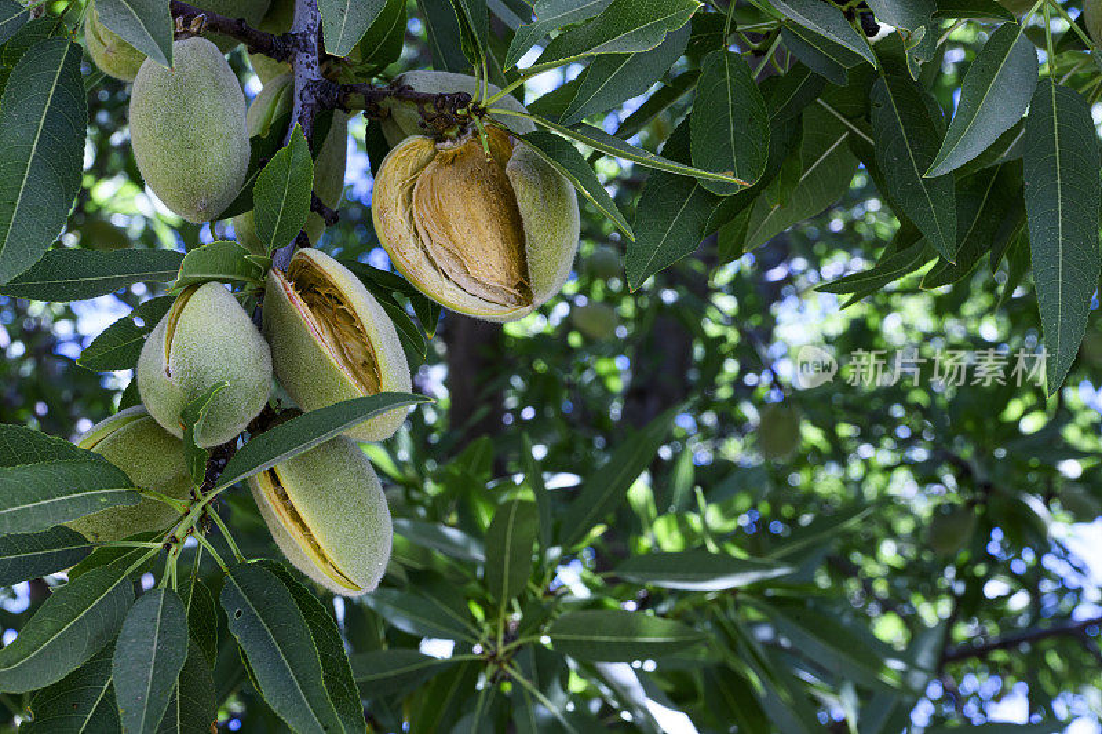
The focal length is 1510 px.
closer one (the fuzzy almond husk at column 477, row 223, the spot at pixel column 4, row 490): spot at pixel column 4, row 490
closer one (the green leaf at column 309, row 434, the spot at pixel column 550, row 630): green leaf at column 309, row 434
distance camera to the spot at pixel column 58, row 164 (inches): 12.3
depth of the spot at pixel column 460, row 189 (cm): 35.1
